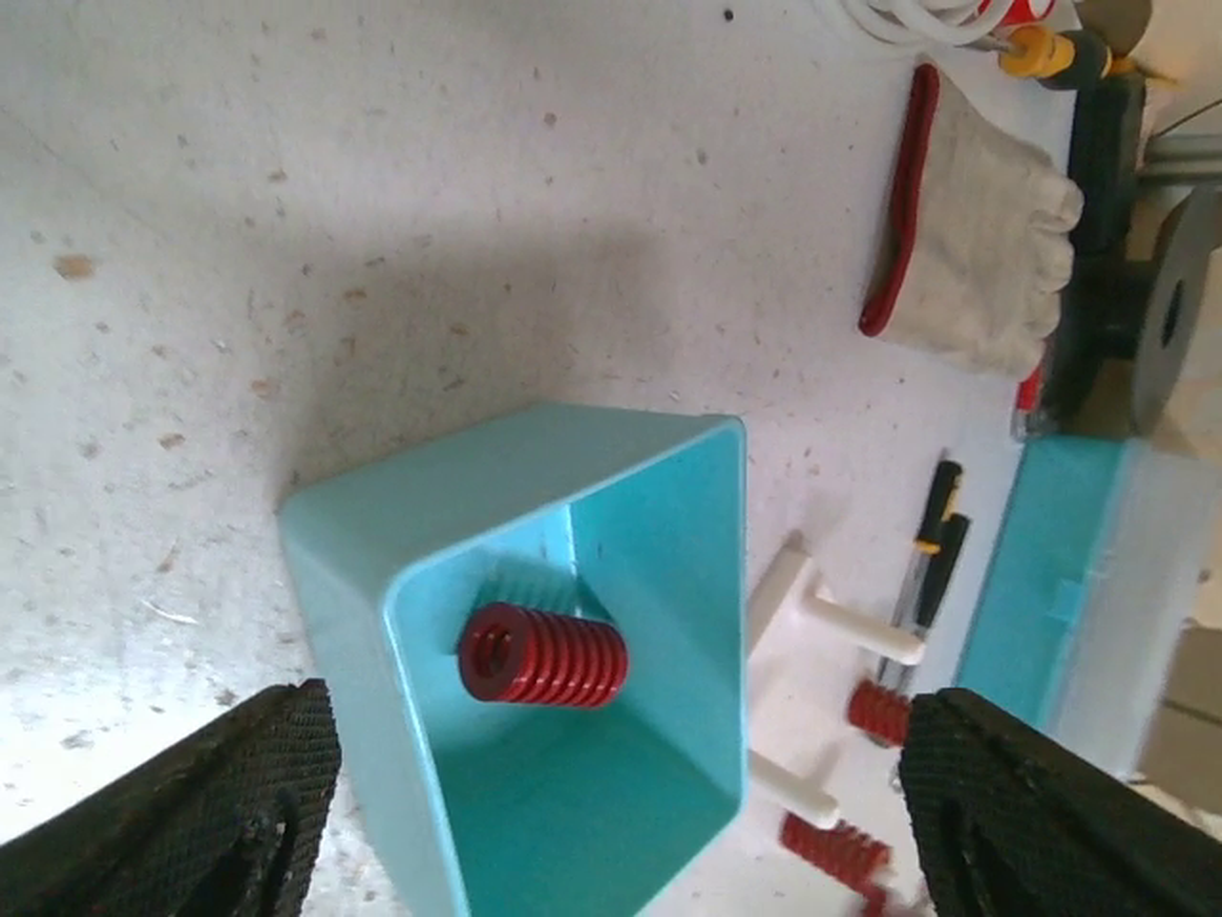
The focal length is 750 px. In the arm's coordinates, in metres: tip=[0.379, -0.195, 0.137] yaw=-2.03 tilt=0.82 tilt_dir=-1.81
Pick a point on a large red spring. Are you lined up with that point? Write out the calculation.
Large red spring: at (520, 654)
Where the gripper would land, going straight down: (381, 582)
Offset right in the image ≈ 0.056 m
Offset up in the image ≈ -0.054 m
Image right, in the arm's axes = (cos(yaw), sin(yaw)) = (cos(-2.03), sin(-2.03)) = (-0.443, -0.896)
Image up, in the arm's axes = (-sin(yaw), cos(yaw)) = (0.896, -0.443)
Move = offset right · image right + offset up · image up = 0.056 · (-0.443, -0.896) + (-0.054) · (0.896, -0.443) = (-0.073, -0.026) m
New position = tip + move = (0.379, -0.195) + (-0.073, -0.026) = (0.306, -0.221) m
Distance to move = √((-0.073)² + (-0.026)²) = 0.077 m
Lined up (within 0.02 m)? 0.077 ≥ 0.02, so no
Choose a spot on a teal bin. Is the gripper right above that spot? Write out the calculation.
Teal bin: at (506, 810)
Where the gripper would land, going straight down: (381, 582)
Offset right in the image ≈ 0.059 m
Offset up in the image ≈ -0.121 m
Image right, in the arm's axes = (cos(yaw), sin(yaw)) = (cos(-2.03), sin(-2.03)) = (-0.443, -0.896)
Image up, in the arm's axes = (-sin(yaw), cos(yaw)) = (0.896, -0.443)
Move = offset right · image right + offset up · image up = 0.059 · (-0.443, -0.896) + (-0.121) · (0.896, -0.443) = (-0.135, 0.001) m
New position = tip + move = (0.379, -0.195) + (-0.135, 0.001) = (0.244, -0.194) m
Distance to move = √((-0.135)² + 0.001²) = 0.135 m
Lined up (within 0.02 m)? 0.135 ≥ 0.02, so no
